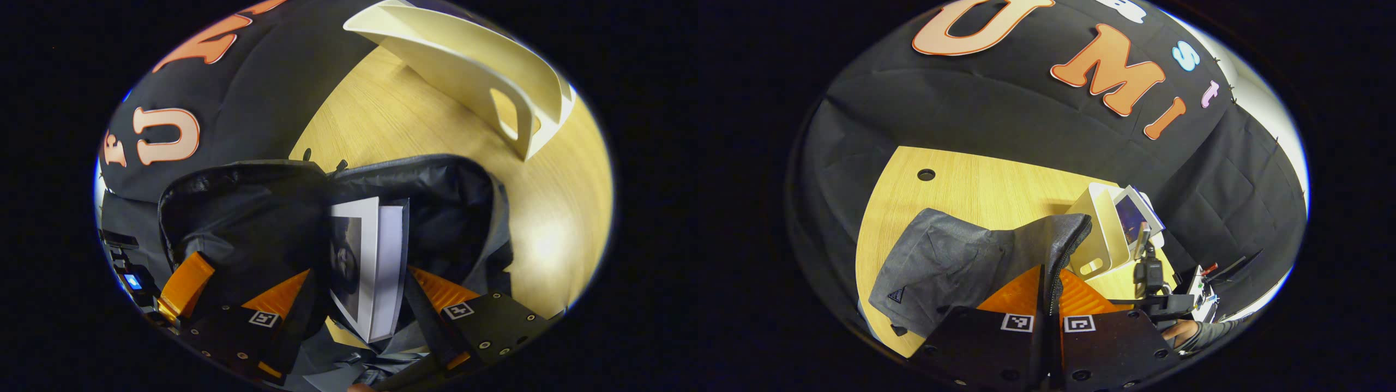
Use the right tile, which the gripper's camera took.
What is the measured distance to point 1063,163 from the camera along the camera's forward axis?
2.509 feet

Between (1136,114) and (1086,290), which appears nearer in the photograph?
(1086,290)

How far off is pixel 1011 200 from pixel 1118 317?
1.649 feet

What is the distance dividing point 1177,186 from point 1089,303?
1.435 m

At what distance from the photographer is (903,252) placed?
24.2 cm

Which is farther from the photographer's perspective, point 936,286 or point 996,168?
point 996,168

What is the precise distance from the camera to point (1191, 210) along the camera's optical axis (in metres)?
0.982

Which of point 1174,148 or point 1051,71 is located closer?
point 1051,71

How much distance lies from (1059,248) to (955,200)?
16.22 inches

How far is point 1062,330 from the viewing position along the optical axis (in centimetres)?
5.9

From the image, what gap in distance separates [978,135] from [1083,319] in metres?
0.607

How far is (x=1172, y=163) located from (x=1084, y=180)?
0.748m

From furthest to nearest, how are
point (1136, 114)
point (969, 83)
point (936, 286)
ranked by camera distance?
point (1136, 114) > point (969, 83) > point (936, 286)

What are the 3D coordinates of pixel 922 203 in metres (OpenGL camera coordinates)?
(-0.327, -0.010, -0.380)

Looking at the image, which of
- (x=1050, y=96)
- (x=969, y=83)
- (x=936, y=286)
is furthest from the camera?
(x=1050, y=96)

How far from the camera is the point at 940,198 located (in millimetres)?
417

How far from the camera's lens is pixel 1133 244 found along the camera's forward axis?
41.4cm

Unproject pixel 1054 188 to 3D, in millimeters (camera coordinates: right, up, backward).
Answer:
(31, 53, -681)

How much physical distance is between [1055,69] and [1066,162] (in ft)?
1.543

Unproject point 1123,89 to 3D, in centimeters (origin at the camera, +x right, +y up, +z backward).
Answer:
(26.6, 43.3, -44.3)

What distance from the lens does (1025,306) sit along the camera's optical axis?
0.258 ft

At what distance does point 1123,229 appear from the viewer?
452 millimetres

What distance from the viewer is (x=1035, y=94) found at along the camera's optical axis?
429 millimetres
